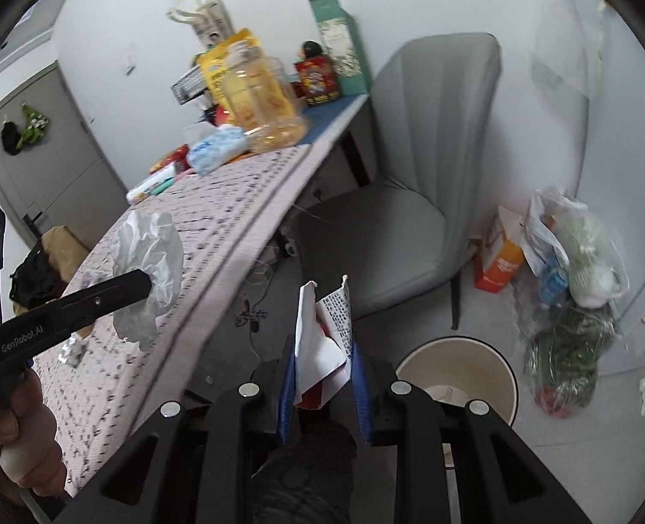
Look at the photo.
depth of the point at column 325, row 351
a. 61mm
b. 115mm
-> b.
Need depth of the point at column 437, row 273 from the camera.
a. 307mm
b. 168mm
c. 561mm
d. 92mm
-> c.
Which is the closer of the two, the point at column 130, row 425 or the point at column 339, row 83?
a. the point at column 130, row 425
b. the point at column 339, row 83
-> a.
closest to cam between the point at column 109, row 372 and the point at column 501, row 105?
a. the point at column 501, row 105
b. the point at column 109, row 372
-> b.
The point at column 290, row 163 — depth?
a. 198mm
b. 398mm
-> b.
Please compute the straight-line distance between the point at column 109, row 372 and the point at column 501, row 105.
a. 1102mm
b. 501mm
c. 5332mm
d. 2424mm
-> a.
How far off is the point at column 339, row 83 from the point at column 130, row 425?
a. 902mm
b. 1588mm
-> a.
